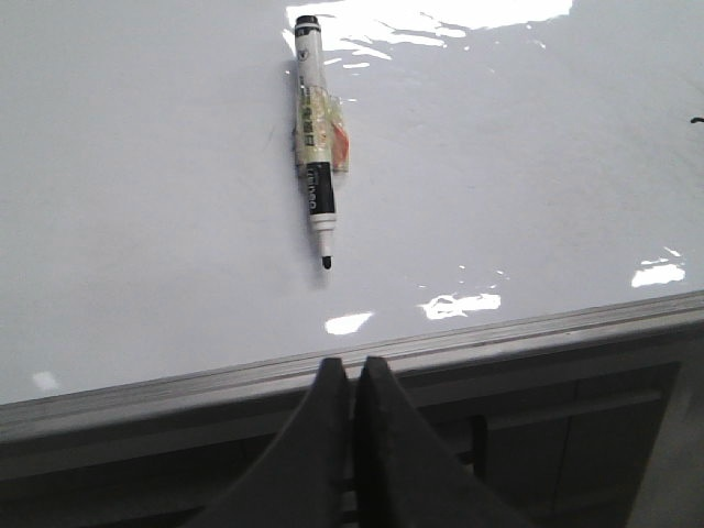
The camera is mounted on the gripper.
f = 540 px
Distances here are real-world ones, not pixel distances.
Input: how far away is the spot at pixel (x=139, y=362) from the spot at pixel (x=480, y=361)
Output: 18.6cm
Input: How far does the camera sit from the spot at pixel (x=545, y=172)?
Output: 32.9cm
Input: From where this photo was taken, how far away is the spot at pixel (x=480, y=361)?
Output: 30.6cm
